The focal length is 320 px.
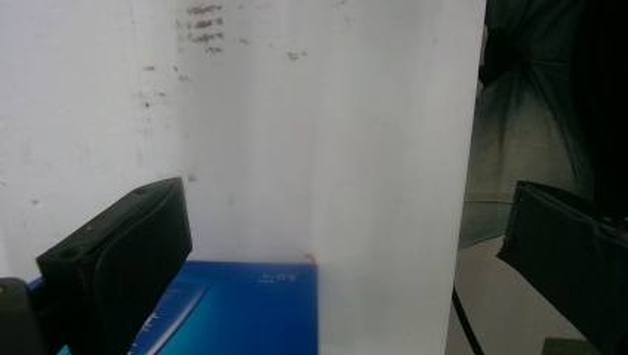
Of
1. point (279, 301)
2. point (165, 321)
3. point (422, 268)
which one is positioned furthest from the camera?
point (422, 268)

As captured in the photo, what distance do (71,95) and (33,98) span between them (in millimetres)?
35

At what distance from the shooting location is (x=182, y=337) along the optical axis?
8.36 inches

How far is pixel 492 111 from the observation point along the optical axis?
0.455 meters

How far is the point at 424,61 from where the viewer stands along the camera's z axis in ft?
0.917

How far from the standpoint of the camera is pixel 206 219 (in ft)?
1.017

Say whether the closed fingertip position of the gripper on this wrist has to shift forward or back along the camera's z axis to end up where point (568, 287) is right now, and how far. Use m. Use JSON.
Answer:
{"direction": "back", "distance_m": 0.041}

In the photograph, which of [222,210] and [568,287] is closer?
[568,287]

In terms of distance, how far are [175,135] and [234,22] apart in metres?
0.112

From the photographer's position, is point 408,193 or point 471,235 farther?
point 471,235

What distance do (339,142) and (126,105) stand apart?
195 mm

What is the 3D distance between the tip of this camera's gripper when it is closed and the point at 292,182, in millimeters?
191

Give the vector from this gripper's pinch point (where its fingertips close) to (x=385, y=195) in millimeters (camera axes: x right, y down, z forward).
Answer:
(58, 10, 192)

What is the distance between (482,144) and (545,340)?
1.091m

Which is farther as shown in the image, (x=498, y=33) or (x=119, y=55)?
(x=498, y=33)

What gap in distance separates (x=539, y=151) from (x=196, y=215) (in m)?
0.422

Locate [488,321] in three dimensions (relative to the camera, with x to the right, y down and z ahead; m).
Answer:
(0.597, 0.496, 1.098)

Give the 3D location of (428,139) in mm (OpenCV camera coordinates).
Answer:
(105, -35, 294)

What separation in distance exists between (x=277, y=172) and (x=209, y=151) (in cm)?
6.5

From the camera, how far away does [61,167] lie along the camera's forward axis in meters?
0.300

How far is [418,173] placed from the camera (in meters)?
0.300

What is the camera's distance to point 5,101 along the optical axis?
28.6cm

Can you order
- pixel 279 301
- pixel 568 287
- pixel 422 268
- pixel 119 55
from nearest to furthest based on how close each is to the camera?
pixel 568 287 → pixel 279 301 → pixel 119 55 → pixel 422 268

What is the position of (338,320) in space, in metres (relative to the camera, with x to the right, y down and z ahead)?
(0.025, 0.148, 0.334)

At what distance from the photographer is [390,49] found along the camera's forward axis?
10.91 inches

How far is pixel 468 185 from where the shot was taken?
0.431 m

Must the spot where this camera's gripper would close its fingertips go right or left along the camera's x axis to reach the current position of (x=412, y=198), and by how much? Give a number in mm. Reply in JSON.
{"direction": "right", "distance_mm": 84}
